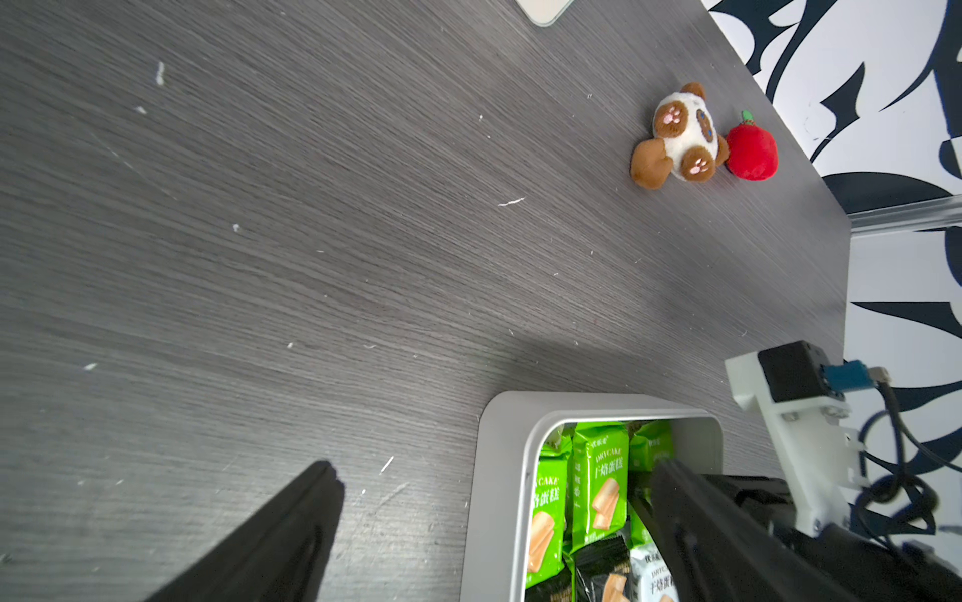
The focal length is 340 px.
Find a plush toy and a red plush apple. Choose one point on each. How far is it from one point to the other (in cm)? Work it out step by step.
Plush toy: pixel (680, 139), depth ~ 29.9 cm
Red plush apple: pixel (750, 151), depth ~ 37.3 cm
Gap across the image ~ 12.3 cm
Depth gap = 37.3 - 29.9 = 7.4 cm
Total distance = sqrt(gap across the image**2 + depth gap**2) = sqrt(12.3**2 + 7.4**2) = 14.4 cm
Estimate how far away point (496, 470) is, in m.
0.193
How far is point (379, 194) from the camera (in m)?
0.194
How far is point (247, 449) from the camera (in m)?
0.158
